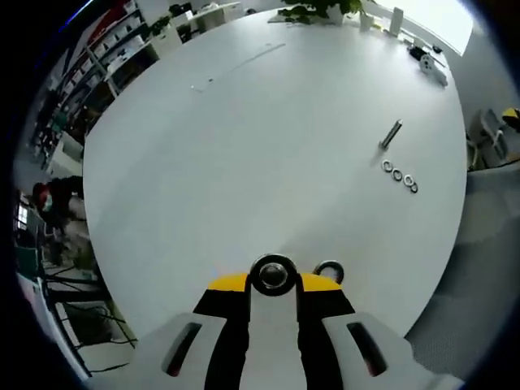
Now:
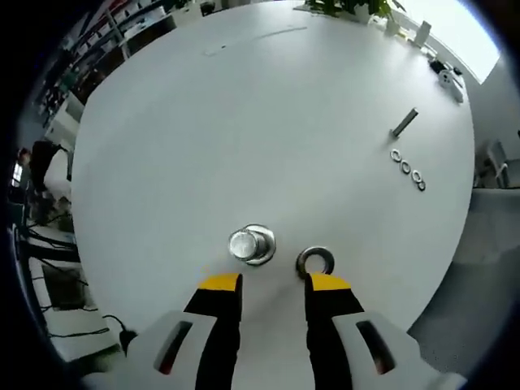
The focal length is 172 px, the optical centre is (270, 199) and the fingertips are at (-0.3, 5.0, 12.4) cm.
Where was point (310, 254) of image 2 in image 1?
[323, 267]
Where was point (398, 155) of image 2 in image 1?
[389, 165]
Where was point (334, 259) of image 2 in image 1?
[343, 269]
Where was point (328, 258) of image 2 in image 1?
[339, 269]
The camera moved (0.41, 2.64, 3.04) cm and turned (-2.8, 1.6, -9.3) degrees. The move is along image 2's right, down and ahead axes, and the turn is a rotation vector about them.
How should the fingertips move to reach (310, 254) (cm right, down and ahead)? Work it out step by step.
Same point in image 1: (323, 267)
Lens distortion: too large to triangulate
Estimated depth ≈ 15.4 cm
Right of the camera ≈ 3.8 cm
Down from the camera ≈ 5.2 cm
Offset = (right, down, depth) - fingertips = (3.8, 5.2, 15.4) - (-0.3, 5.0, 12.4) = (4.1, 0.2, 3.0) cm
Between the fingers? no
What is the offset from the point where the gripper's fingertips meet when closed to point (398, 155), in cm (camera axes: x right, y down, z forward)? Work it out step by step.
Same point in image 1: (389, 165)
Lens distortion: too large to triangulate
Estimated depth ≈ 18.4 cm
Right of the camera ≈ 17.7 cm
Down from the camera ≈ -6.1 cm
Offset = (right, down, depth) - fingertips = (17.7, -6.1, 18.4) - (-0.3, 5.0, 12.4) = (18.0, -11.1, 6.0) cm
Between the fingers? no
